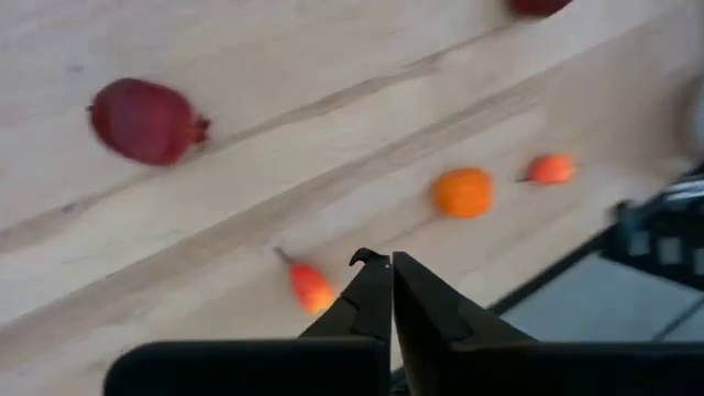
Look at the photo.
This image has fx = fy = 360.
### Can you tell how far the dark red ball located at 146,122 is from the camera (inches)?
6.6 in

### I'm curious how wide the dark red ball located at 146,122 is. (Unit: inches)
1.6 in

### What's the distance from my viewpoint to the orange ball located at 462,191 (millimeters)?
269 mm

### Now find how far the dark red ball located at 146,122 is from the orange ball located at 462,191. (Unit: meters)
0.209 m

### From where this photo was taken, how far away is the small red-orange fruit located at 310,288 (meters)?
0.239 m

